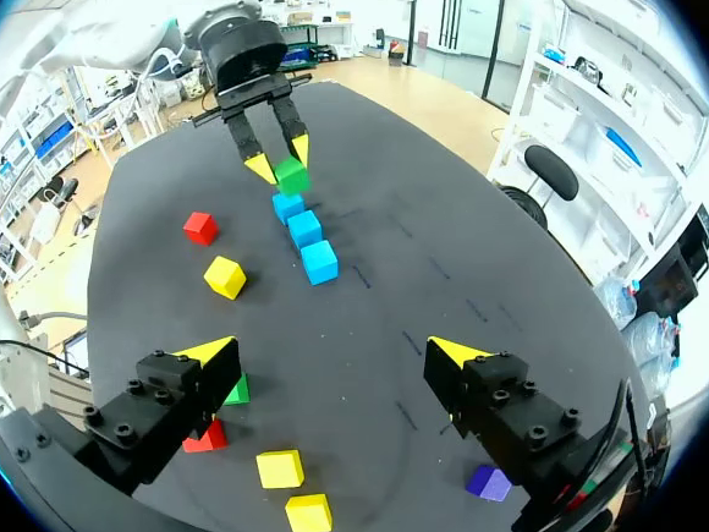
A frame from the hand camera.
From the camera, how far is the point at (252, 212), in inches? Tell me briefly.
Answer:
12.9 inches, roughly.
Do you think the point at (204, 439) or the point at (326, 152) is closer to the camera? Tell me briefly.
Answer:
The point at (204, 439).
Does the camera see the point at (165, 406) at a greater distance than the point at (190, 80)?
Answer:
no
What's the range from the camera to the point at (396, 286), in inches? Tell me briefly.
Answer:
10.8 inches from the camera.
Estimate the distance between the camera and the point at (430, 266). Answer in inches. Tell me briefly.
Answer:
Its depth is about 11.4 inches.
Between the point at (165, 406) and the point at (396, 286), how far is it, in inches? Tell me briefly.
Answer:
9.7 inches
